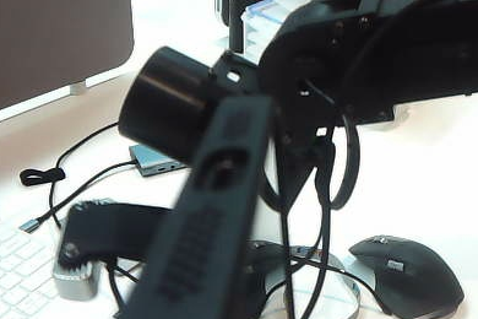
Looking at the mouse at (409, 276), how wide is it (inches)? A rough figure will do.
4
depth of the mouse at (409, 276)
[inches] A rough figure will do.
21
